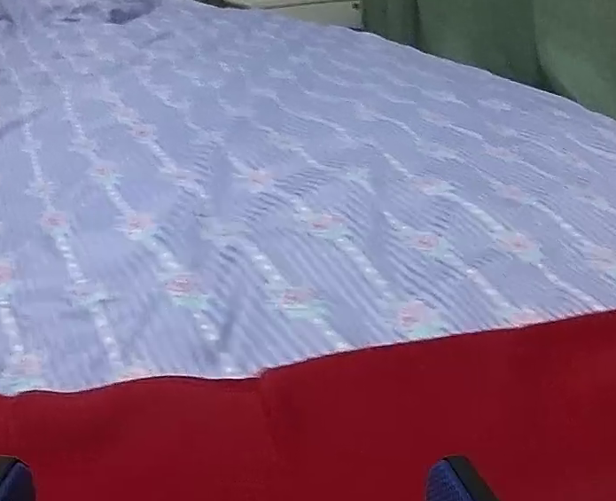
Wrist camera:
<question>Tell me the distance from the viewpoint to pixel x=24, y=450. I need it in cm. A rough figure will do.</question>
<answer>Somewhere near 20 cm.</answer>
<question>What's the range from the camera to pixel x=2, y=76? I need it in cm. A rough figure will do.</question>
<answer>Looks like 76 cm.</answer>
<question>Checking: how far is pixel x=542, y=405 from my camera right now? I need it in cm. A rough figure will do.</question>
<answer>It's about 23 cm away.</answer>
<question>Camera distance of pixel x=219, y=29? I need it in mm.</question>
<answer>Its depth is about 881 mm.</answer>
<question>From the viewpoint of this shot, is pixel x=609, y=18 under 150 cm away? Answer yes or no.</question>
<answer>Yes</answer>
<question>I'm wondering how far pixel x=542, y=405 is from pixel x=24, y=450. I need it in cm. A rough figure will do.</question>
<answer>I'd say 24 cm.</answer>
